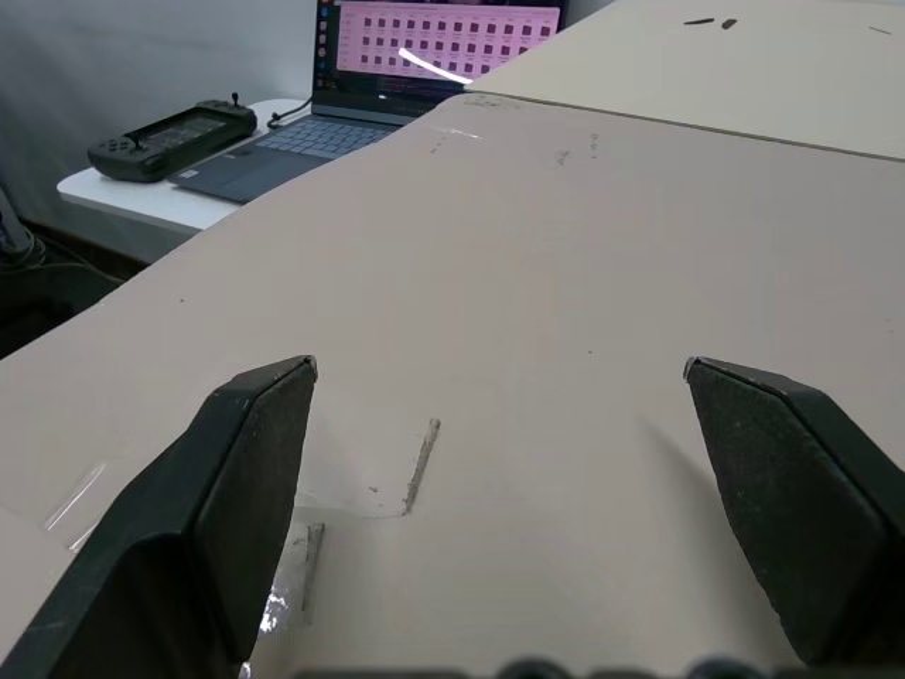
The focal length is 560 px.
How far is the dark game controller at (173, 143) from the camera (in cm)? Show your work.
Real size ≈ 20.5 cm
Edge pixels: (100, 173), (252, 112)
Size in pixels = √((252 − 100)² + (173 − 112)²) = 164 px
Distance = focal length × real size / size in pixels = 560 × 20.5 / 164 = 70.0 cm
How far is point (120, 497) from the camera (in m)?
0.062
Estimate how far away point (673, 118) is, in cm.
28.4
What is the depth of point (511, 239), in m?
0.195
